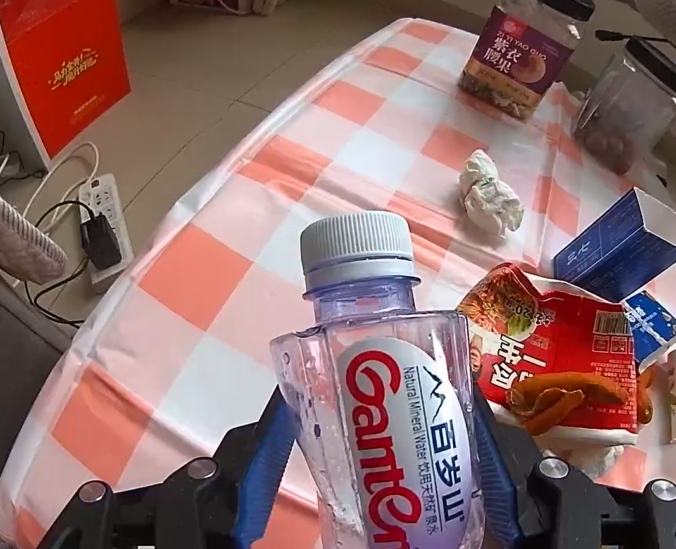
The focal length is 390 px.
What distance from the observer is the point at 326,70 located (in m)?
0.378

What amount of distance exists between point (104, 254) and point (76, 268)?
10.0 centimetres

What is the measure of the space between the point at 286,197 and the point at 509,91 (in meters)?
0.280

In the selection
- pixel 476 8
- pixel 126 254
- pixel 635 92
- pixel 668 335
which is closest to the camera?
pixel 668 335

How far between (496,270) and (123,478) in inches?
9.63

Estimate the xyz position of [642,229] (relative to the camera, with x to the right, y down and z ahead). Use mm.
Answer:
(179, -30, 180)

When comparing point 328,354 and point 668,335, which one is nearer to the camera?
point 328,354

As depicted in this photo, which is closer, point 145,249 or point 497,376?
point 497,376

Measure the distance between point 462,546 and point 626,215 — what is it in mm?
223

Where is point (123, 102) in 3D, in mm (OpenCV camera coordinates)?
(-484, -382, 712)

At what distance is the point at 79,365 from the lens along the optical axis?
20.0 centimetres

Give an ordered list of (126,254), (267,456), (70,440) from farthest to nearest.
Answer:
1. (126,254)
2. (70,440)
3. (267,456)

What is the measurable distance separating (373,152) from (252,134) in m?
0.103

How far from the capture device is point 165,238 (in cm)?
24.9

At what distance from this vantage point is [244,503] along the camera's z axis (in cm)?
6.9

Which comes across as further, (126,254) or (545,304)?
(126,254)

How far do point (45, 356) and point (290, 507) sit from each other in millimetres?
207

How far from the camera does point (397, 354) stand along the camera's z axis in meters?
0.082

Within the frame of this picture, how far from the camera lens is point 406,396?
0.265 feet

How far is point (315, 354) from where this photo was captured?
0.293 ft

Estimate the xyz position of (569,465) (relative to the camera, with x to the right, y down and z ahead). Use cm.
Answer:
(5.0, 4.2, 6.7)

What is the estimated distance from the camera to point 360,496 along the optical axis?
0.080 m

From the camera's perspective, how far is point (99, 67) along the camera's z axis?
1.986ft
